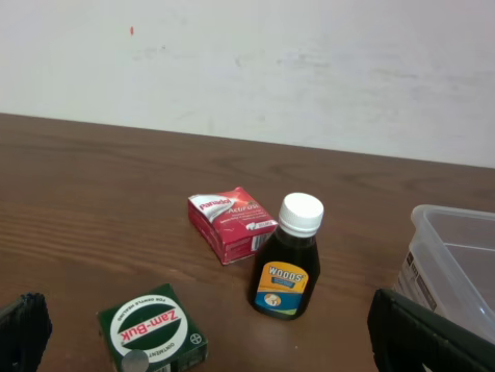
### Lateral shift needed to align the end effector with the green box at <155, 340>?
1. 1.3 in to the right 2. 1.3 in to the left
2. 1.3 in to the left

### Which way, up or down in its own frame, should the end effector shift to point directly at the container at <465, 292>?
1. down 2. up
1. down

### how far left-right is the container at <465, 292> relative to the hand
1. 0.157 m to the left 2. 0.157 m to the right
2. 0.157 m to the right

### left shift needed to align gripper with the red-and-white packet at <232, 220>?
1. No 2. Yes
1. No

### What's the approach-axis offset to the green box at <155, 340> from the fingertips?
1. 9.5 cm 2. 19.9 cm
1. 9.5 cm

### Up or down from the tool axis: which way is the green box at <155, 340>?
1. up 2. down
2. down

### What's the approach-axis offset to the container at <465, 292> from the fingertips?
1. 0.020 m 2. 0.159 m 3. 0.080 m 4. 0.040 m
3. 0.080 m

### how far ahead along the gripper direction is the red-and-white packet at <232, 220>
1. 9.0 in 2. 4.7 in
1. 9.0 in

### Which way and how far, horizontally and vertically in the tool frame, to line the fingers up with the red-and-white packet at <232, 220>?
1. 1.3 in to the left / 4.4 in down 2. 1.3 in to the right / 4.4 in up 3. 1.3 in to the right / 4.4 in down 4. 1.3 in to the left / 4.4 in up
3. 1.3 in to the right / 4.4 in down

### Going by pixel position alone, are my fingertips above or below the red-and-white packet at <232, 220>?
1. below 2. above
1. below

